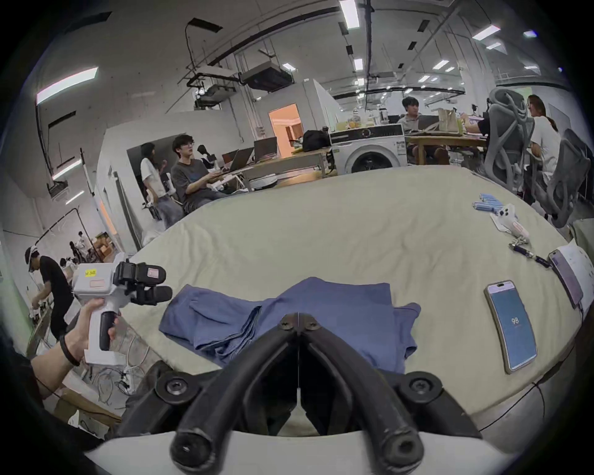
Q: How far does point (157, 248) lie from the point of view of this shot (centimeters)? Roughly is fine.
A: approximately 76 centimeters
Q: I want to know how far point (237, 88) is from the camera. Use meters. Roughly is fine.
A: approximately 4.48 meters
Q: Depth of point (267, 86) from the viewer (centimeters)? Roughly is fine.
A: approximately 432 centimeters
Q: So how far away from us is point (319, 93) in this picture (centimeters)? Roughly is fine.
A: approximately 488 centimeters
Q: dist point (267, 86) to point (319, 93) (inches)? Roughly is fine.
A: approximately 74 inches
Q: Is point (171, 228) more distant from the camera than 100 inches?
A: no
